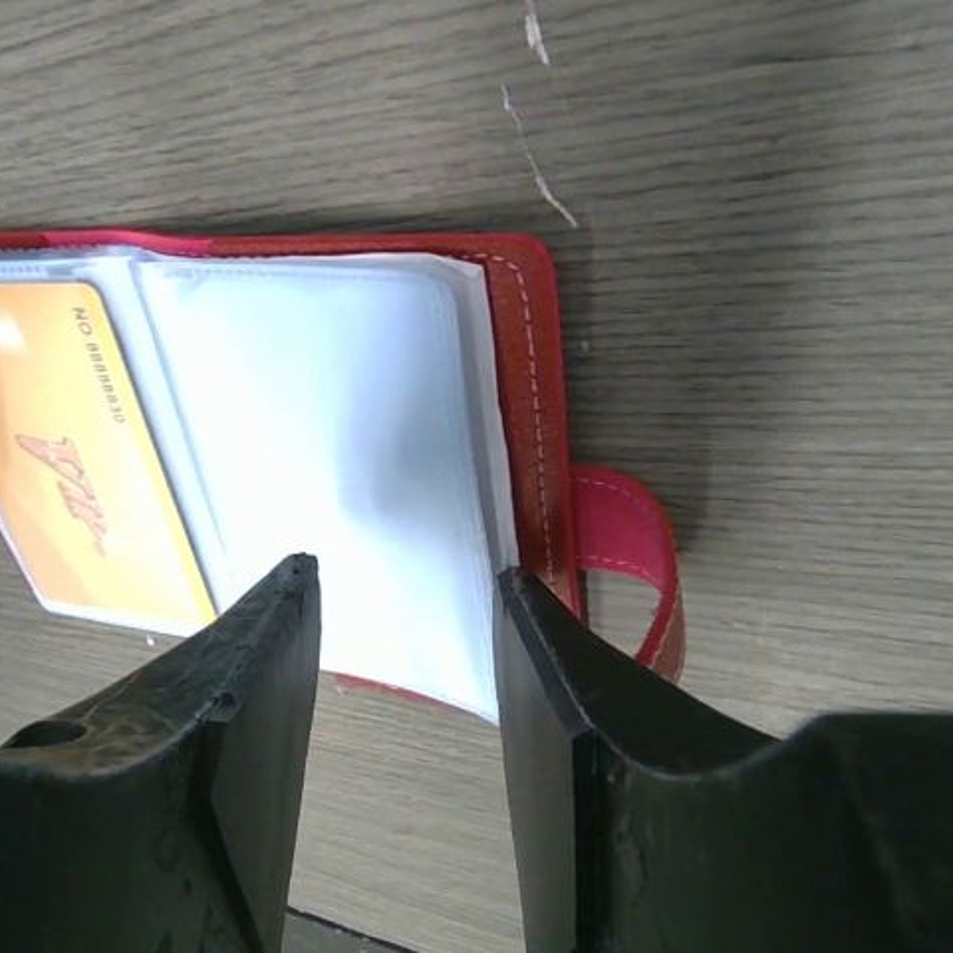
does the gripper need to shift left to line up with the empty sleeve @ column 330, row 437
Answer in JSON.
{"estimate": true}
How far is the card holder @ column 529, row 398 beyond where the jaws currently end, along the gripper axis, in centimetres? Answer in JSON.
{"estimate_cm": 1.1}
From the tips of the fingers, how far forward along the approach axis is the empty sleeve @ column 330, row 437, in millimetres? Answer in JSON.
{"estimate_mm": 19}
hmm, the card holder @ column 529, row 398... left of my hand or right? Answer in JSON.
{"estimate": "right"}
